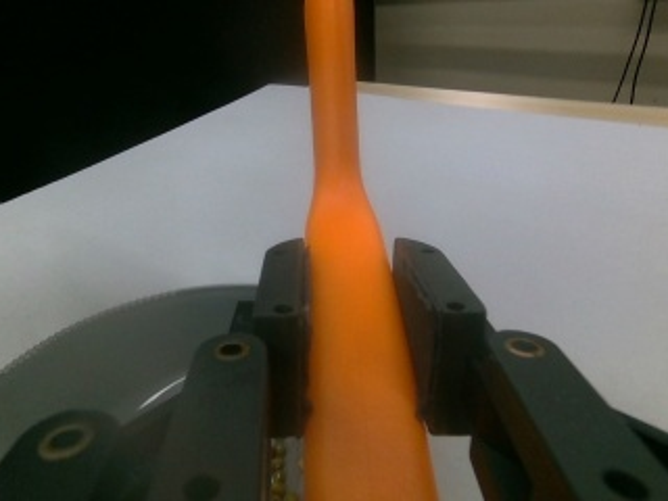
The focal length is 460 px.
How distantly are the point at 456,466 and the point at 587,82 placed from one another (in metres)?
1.402

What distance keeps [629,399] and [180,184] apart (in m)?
0.318

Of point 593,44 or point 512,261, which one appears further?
point 593,44

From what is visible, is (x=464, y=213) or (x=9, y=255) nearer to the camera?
(x=464, y=213)

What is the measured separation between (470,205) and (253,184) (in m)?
0.159

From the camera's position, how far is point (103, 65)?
0.727m

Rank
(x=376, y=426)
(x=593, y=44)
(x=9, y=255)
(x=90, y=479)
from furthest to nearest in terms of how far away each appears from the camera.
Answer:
(x=593, y=44) > (x=9, y=255) > (x=376, y=426) > (x=90, y=479)

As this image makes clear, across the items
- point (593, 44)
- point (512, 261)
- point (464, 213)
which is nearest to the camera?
point (512, 261)

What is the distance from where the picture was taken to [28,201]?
370 millimetres

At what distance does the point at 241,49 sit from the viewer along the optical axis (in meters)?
0.897

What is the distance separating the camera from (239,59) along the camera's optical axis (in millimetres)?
901

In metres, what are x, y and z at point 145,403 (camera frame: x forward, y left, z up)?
(0.181, 0.078, -0.063)

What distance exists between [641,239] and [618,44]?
122.7cm

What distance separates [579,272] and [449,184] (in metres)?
0.108

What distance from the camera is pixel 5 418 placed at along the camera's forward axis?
15.6 cm

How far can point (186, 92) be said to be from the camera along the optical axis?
846 mm

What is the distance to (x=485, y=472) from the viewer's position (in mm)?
70

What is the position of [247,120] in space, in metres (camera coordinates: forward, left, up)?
(0.470, 0.091, 0.137)

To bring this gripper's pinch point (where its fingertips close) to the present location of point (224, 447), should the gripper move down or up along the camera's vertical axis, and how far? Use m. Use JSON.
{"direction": "down", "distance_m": 0.016}

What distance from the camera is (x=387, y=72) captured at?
155.0 cm

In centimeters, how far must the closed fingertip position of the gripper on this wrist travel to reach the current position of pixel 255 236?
17.8

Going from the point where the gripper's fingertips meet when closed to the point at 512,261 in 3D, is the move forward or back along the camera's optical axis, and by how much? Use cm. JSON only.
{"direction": "forward", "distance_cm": 12.4}

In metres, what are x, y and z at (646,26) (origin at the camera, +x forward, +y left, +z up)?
(1.153, -0.765, 0.552)

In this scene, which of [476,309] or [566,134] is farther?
[566,134]

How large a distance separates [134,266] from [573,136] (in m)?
0.322

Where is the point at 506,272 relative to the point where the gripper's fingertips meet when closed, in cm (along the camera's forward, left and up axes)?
(11.7, -8.3, -0.5)

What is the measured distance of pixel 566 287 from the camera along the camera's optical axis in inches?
8.55
